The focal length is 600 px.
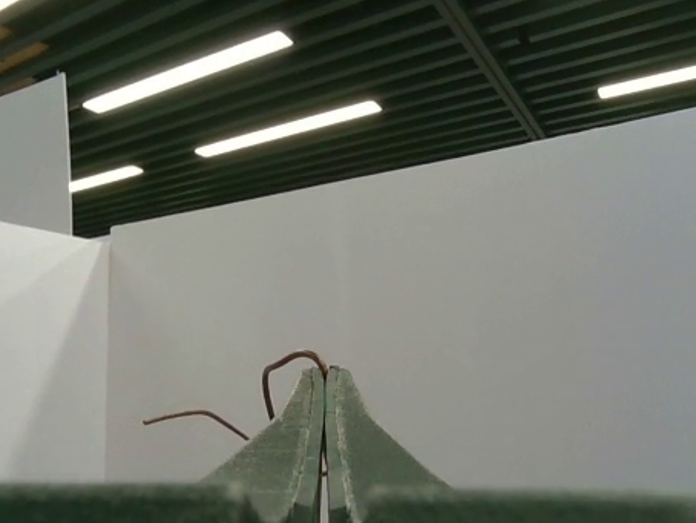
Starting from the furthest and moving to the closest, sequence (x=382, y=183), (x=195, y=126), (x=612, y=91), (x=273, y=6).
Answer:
(x=195, y=126), (x=612, y=91), (x=273, y=6), (x=382, y=183)

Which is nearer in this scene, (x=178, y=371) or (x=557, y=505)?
(x=557, y=505)

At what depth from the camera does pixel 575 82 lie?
292.5 cm

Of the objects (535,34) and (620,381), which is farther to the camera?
(535,34)

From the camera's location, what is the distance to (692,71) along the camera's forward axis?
2.794 m

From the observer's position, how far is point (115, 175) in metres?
3.638

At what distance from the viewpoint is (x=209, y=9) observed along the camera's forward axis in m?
2.419

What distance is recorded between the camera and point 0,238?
0.730 metres

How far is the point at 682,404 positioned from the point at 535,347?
0.438ft

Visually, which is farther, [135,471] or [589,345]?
[135,471]

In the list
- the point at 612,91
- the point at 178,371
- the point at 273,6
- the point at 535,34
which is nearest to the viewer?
the point at 178,371

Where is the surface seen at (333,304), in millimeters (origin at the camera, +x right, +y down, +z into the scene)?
(-17, 51, 700)

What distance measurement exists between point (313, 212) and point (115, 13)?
215.8cm

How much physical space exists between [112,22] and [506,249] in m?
2.357

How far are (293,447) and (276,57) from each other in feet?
9.180

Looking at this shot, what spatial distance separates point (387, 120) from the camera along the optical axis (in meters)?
3.240

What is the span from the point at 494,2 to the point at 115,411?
210.6cm

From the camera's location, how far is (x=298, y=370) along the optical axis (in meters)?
0.707

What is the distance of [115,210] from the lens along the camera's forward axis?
4210mm

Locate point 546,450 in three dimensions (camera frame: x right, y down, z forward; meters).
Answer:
(0.188, 0.179, 0.564)

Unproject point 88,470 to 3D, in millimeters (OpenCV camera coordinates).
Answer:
(-356, 285, 793)

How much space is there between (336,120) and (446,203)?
8.473 ft

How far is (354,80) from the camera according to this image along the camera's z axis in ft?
9.539
